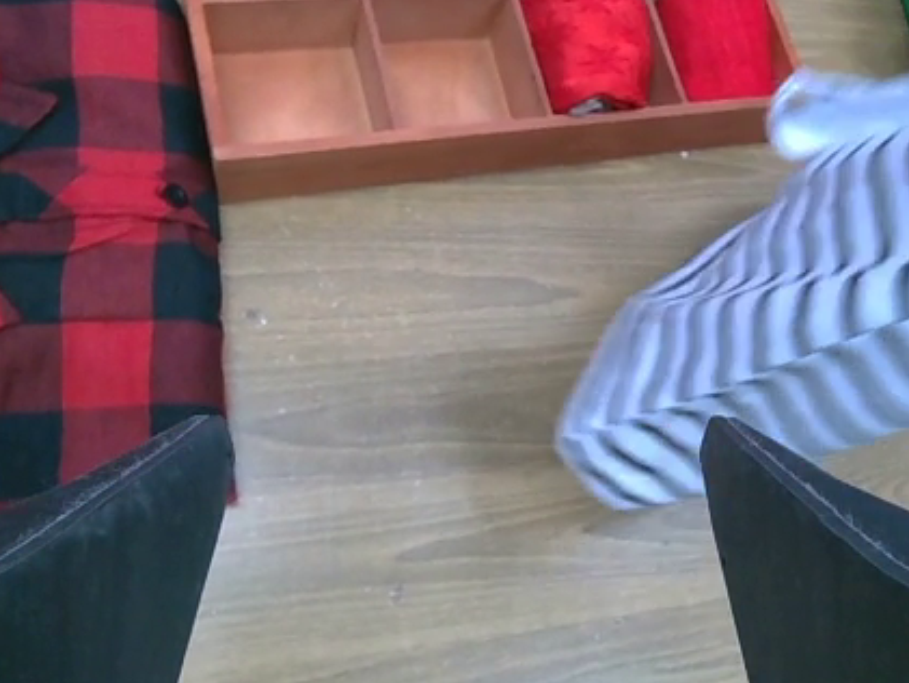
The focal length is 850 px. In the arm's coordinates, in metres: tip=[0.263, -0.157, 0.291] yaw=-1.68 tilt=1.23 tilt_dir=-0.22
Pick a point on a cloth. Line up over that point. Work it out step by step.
Cloth: at (11, 275)
Where the gripper would land: (318, 563)
Error right in the image ≈ -0.144 m
Error up in the image ≈ 0.116 m
Image right, in the arm's axes = (cos(yaw), sin(yaw)) = (cos(-1.68), sin(-1.68)) = (-0.109, -0.994)
Image up, in the arm's axes = (-sin(yaw), cos(yaw)) = (0.994, -0.109)
Move = error right × image right + error up × image up = -0.144 × (-0.109, -0.994) + 0.116 × (0.994, -0.109) = (0.131, 0.130) m
Goal = tip + move = (0.263, -0.157) + (0.131, 0.130) = (0.394, -0.027) m
Distance to move = √(0.131² + 0.130²) = 0.185 m
Lined up before the move (within 0.02 m)? 0.185 ≥ 0.02, so no
